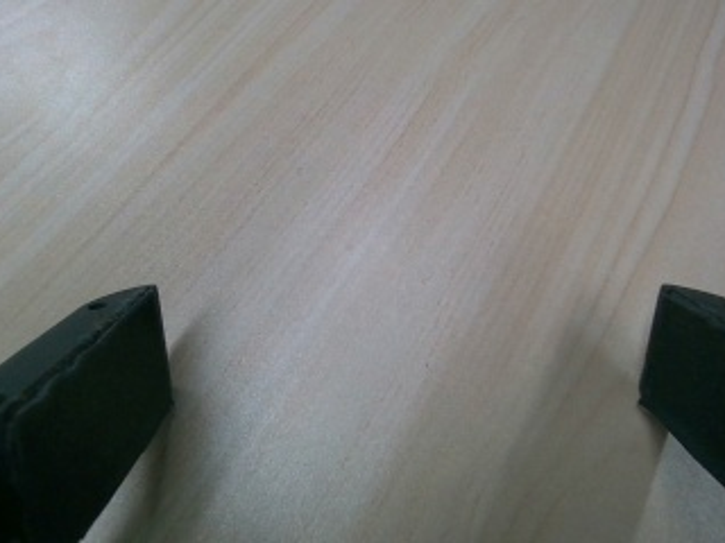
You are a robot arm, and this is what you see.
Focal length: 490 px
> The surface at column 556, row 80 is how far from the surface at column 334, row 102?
6.6 centimeters
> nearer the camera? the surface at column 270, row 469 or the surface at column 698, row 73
the surface at column 270, row 469
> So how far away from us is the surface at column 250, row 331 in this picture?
10.8 centimeters
